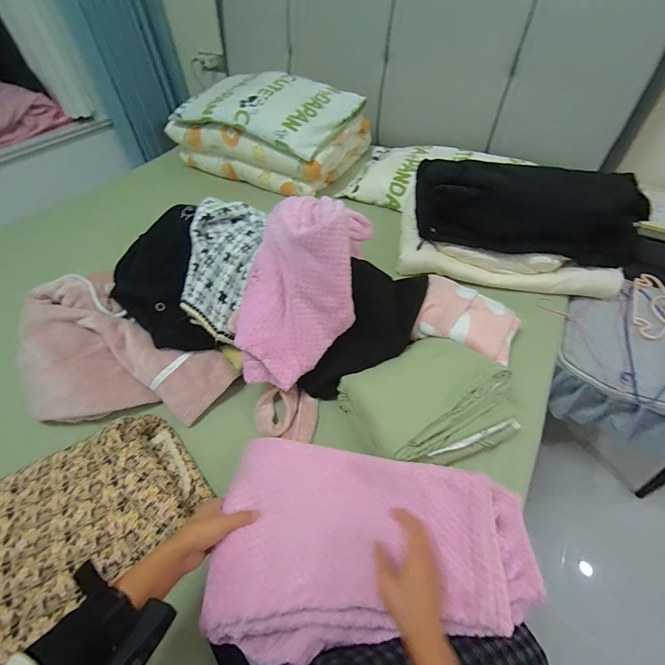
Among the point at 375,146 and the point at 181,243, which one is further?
the point at 375,146

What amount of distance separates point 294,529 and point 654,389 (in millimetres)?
799

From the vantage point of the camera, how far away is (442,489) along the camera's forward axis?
51.3 cm

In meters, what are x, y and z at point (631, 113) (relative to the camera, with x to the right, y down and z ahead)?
(0.936, -0.686, 1.039)

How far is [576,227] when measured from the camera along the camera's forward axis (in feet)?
2.722

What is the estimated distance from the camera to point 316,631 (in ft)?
1.354

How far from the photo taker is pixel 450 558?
0.460 metres

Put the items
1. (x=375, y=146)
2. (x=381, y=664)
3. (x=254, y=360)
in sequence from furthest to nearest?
(x=375, y=146)
(x=254, y=360)
(x=381, y=664)

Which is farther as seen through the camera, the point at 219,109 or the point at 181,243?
the point at 219,109

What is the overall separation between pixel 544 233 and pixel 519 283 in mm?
138

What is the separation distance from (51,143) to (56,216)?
0.958 metres

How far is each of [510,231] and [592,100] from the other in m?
0.648

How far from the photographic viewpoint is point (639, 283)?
916 millimetres

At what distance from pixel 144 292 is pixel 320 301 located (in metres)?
0.417

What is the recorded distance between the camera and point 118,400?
659mm

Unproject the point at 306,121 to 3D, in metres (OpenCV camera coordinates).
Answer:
(-0.088, -0.726, 1.140)

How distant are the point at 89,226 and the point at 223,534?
1.355 meters

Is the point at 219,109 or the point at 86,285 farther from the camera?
the point at 219,109

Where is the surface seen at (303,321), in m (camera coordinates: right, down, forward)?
(-0.054, -0.020, 0.623)

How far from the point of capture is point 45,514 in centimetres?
50.8

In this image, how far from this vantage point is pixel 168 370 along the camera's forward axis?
2.226 ft

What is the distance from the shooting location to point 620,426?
0.767m

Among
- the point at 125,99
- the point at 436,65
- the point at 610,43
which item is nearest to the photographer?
the point at 610,43
